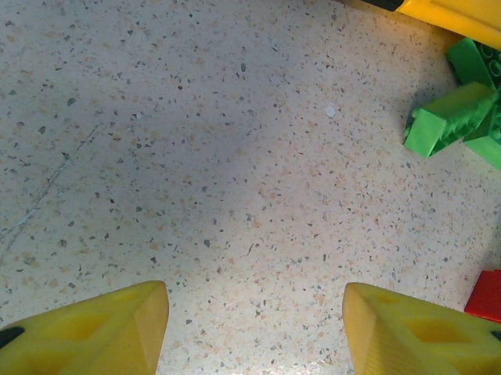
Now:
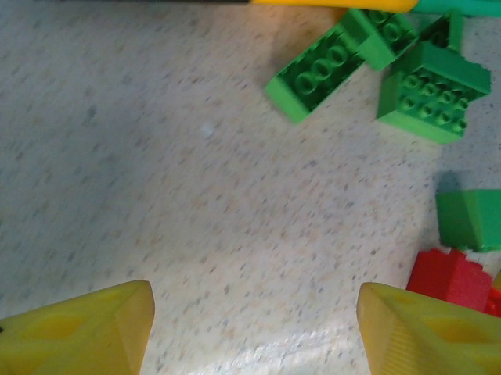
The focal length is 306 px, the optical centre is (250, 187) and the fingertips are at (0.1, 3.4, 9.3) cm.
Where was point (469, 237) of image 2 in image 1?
out of view
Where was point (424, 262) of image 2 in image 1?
[486, 280]
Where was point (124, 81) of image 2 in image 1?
[274, 48]
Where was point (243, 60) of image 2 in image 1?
[367, 59]
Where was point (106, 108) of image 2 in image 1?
[256, 66]
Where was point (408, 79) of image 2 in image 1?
out of view
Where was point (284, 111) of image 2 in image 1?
[399, 113]
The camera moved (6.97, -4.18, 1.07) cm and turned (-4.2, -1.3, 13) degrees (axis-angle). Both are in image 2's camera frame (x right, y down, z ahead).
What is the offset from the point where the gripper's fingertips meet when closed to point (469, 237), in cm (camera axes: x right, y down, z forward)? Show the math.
In image 1: out of view, so can't triangulate
Depth by eye: about 20.7 cm
Right of the camera: about 15.0 cm
Down from the camera: about 3.4 cm
From the fingertips = (right, down, depth) - fingertips = (15.0, 3.4, 20.7) - (0.1, 3.4, 9.3) = (14.9, 0.0, 11.4) cm
Between the fingers? no
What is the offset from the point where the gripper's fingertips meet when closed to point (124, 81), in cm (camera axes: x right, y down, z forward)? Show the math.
In image 1: (274, 48)
Lens distortion: small
Corrected for the turn = (274, 48) rotated by (4.2, 1.3, -13) degrees = (246, 17)
Parallax in x = 246 - 124 = 122 px
Pixels from centre = 246 - 250 = -4 px
Depth = (focal length * move right - pixels from centre * move ahead) / parallax = (306 * 6.97 - (-4) * 1.07) / 122 = (2132.82 - (-4.28)) / 122 = 2137.1 / 122 = 17.5 cm
Right of the camera = (x - centre x) * depth / focal length = (124 - 250) * 17.5 / 306 = -7.2 cm
Down from the camera = (y - centre y) * depth / focal length = (81 - 187) * 17.5 / 306 = -6.1 cm
From the fingertips = (right, down, depth) - fingertips = (-7.2, -6.1, 17.5) - (0.1, 3.4, 9.3) = (-7.3, -9.5, 8.2) cm
Between the fingers? no
